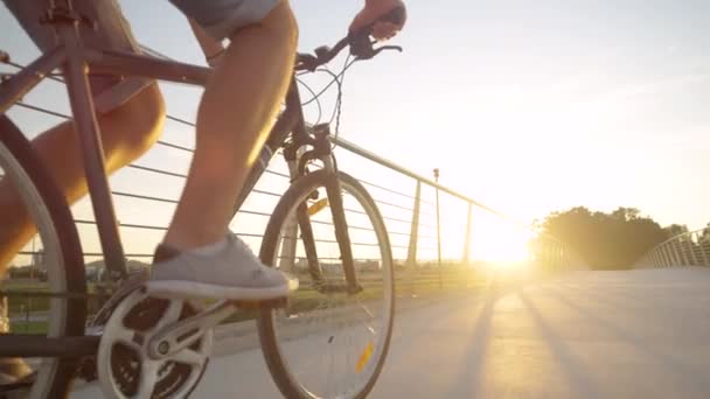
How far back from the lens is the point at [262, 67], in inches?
47.6
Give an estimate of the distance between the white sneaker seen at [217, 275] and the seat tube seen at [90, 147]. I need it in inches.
13.9
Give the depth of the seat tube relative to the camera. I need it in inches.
47.1
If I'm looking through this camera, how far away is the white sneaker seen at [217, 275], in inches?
44.3
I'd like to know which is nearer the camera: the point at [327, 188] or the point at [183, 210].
point at [183, 210]
